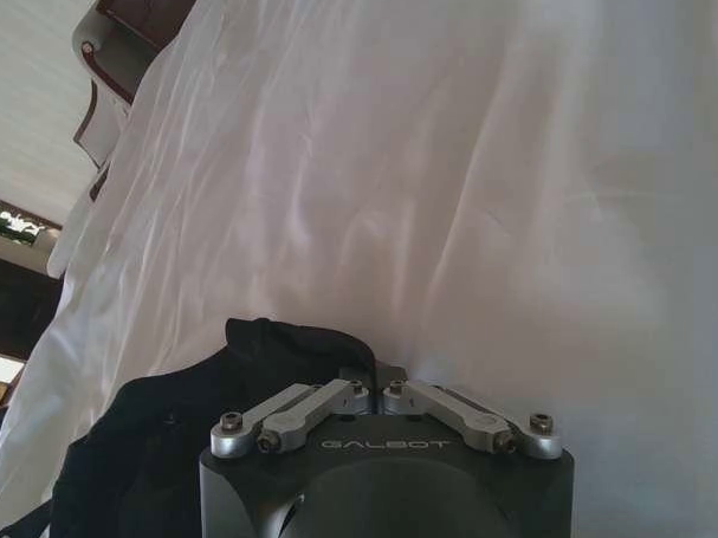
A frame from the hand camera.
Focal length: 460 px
> How much further from the lens than the spot at (665, 388) is the spot at (272, 342)? Report lengths in m. Number only.
0.124
> How much further from the lens than the clothes seen at (257, 360) is the spot at (227, 198)? Report lengths in m. Number only.
0.149
> How much further from the lens than the spot at (497, 291) is the spot at (104, 313)? Report lengths in m. Number only.
0.405
> The spot at (254, 331) — depth? Report lengths in m. Number only.
0.266
> what is distance of the spot at (707, 445) to the camera
Report lengths in m. Number only.
0.119
> Estimate the distance that separates the spot at (227, 198) and the spot at (254, 331). Report lengths in m. Number only.
0.186
